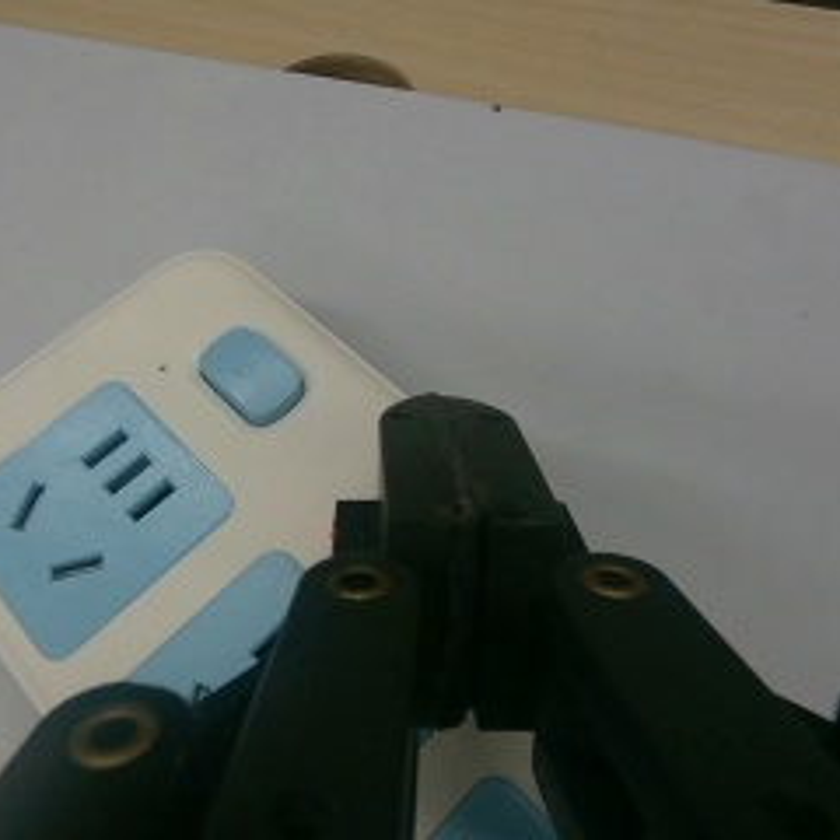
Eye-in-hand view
If you cut the photo vertically between the blue button at pixel (253, 372) and the power strip, would the power strip be on the left-hand piece?
Yes.
Reading the image from left to right, which do you come to first, the power strip or the blue button at pixel (253, 372)?
The power strip.
Tearing strips off a print of this image starting at its top, which of the power strip or the blue button at pixel (253, 372) is torn away first?
The blue button.
